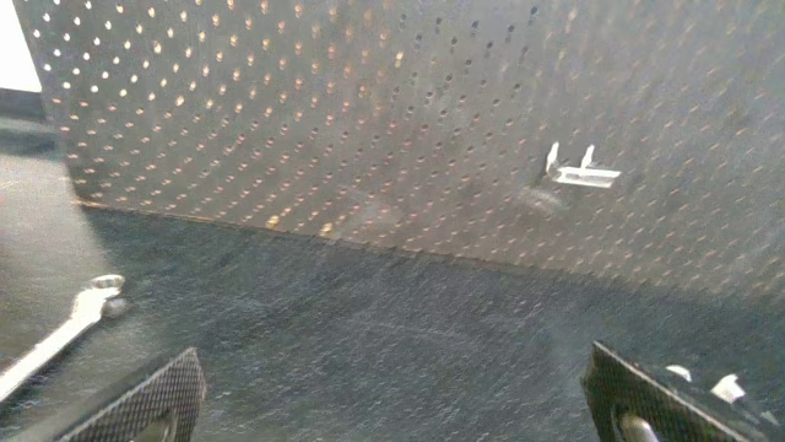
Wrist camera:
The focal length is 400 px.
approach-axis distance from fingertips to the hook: 240 millimeters.
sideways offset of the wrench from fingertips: Left 230 millimeters.
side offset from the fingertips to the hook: Right 140 millimeters.
